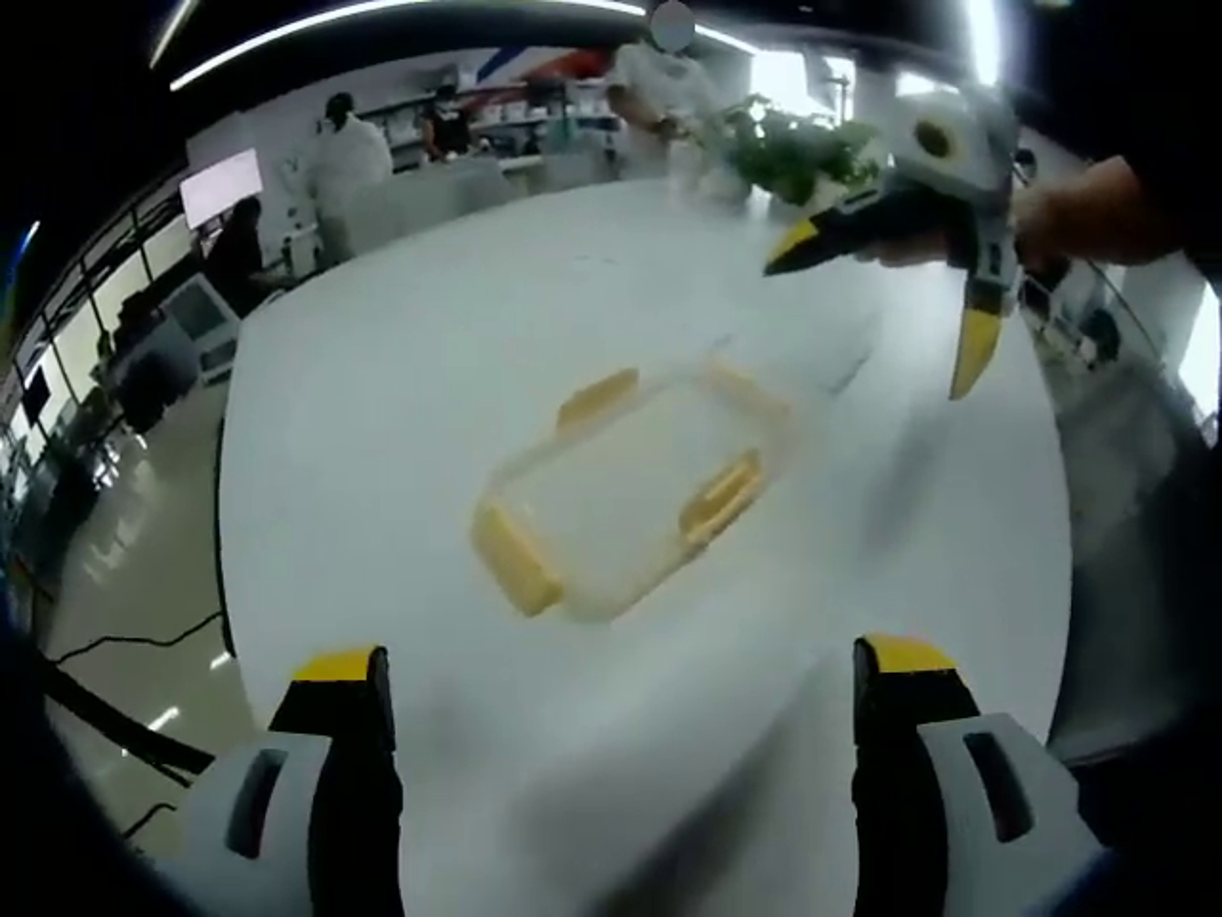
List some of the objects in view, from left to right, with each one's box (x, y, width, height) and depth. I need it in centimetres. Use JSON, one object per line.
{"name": "clear plastic container lid", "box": [472, 361, 322, 260], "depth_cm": 22.6}
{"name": "green leafy plant", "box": [720, 96, 160, 110], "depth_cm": 60.9}

